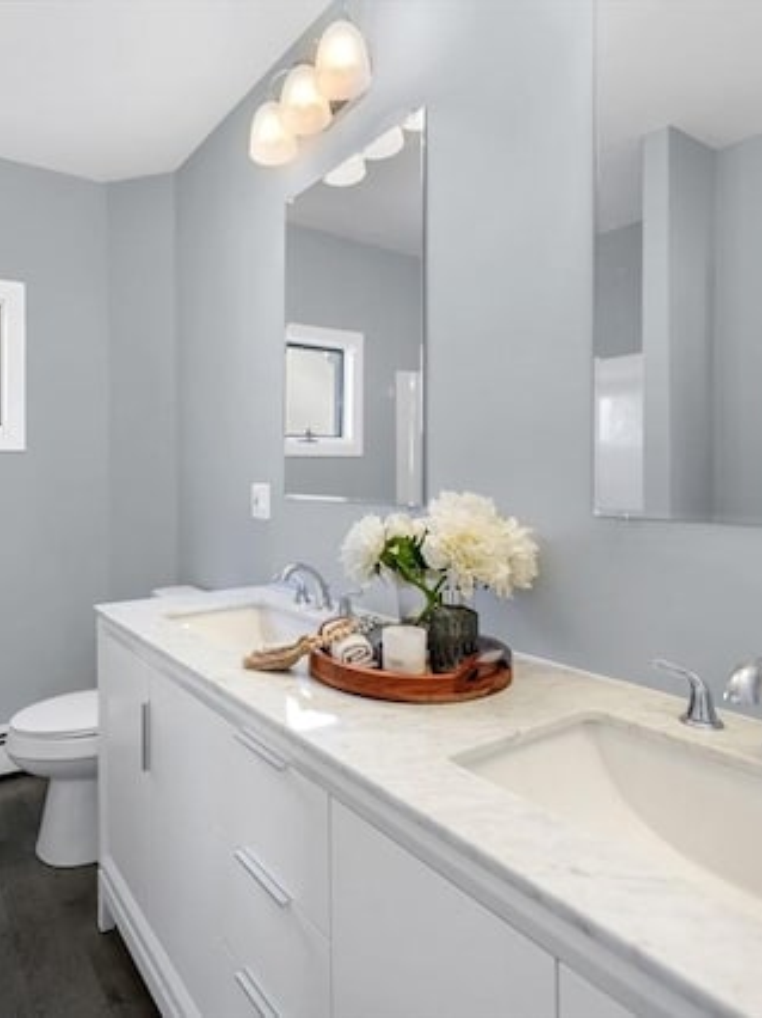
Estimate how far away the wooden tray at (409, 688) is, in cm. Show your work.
Opposite edges: (310, 677), (513, 664)
Real size ≈ 32.2 cm
Size in pixels = √((513 - 310)² + (677 - 664)²) = 203 px
Focal length ≈ 660 px
Depth = focal length · real size / size in pixels = 660 · 32.2 / 203 = 104.7 cm
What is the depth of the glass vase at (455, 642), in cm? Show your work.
Opposite edges: (448, 603), (448, 671)
Real size ≈ 11.3 cm
Size in pixels = 671 - 603 = 68 px
Depth = focal length · real size / size in pixels = 660 · 11.3 / 68 = 109.7 cm
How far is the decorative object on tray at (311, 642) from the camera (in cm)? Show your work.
Opposite edges: (247, 670), (361, 623)
Real size ≈ 22.7 cm
Size in pixels = √((361 - 247)² + (670 - 623)²) = 123 px
Depth = focal length · real size / size in pixels = 660 · 22.7 / 123 = 121.8 cm
